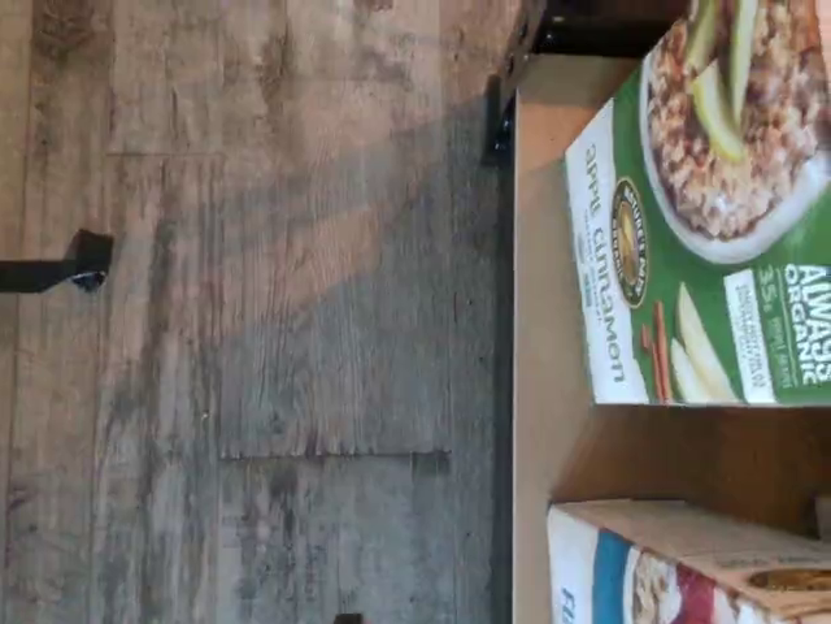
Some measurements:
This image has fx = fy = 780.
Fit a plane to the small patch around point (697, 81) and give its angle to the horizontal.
approximately 85 deg
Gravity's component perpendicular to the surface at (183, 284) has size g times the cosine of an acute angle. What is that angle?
approximately 0 deg
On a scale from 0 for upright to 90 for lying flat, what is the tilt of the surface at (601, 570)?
approximately 5 deg
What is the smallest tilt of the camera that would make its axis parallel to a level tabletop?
approximately 82 deg
